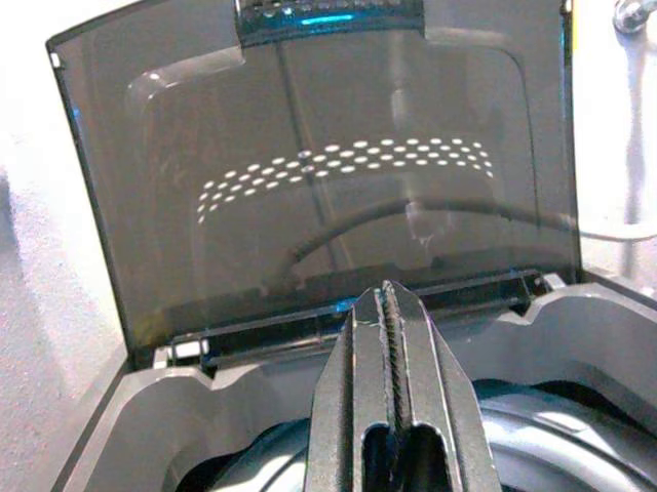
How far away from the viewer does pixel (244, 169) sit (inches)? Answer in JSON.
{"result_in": 14.2}
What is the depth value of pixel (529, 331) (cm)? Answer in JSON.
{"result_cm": 39.9}
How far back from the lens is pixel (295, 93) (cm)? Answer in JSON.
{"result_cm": 34.8}
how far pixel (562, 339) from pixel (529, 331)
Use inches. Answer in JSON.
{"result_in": 1.2}
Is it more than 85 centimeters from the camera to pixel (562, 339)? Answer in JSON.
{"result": false}
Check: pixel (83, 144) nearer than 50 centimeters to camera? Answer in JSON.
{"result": true}
